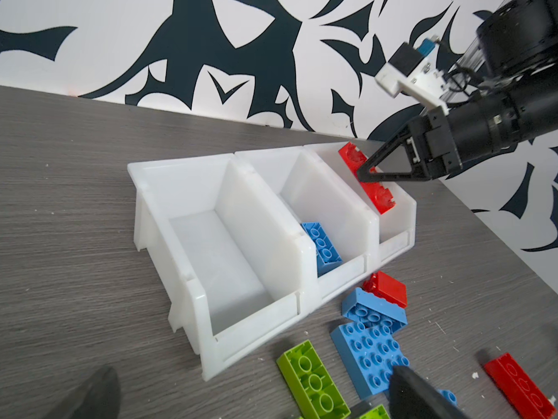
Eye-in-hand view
1. If the image were flipped left-to-right, on which side of the red block at pixel (527, 399) would the studded blue lego at pixel (369, 351) be, left or right?
Right.
2. Switching this landscape shot to portrait by rotating it 90 degrees to the right, is the red block at pixel (527, 399) above or below the studded blue lego at pixel (369, 351)?
Below.
